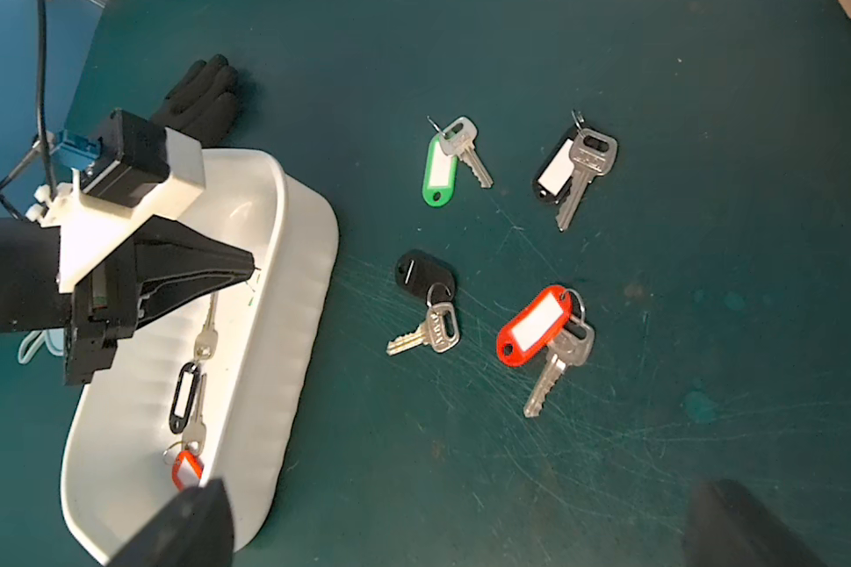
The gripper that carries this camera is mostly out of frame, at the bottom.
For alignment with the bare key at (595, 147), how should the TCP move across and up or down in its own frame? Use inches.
right: 3.0 inches, down: 1.4 inches
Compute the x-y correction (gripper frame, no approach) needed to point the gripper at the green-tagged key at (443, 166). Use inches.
left: 0.3 inches, down: 2.6 inches
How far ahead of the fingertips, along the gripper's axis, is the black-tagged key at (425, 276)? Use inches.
9.6 inches
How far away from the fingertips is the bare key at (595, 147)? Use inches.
10.1 inches
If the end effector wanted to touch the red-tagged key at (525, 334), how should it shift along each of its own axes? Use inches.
right: 1.4 inches, down: 4.4 inches, forward: 7.4 inches
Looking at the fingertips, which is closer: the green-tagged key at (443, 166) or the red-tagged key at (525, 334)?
the red-tagged key
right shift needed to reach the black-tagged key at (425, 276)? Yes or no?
no
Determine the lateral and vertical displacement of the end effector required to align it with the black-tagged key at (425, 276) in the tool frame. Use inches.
left: 0.7 inches, down: 4.5 inches
